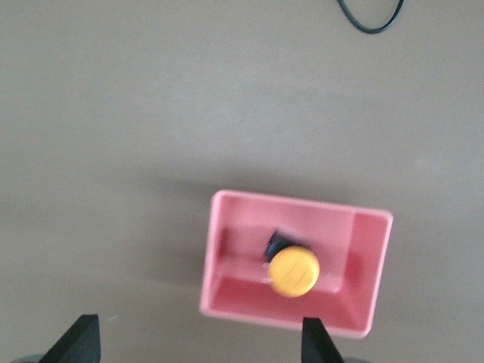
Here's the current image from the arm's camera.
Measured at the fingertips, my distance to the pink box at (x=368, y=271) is 190 mm.
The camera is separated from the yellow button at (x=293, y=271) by 271 mm.
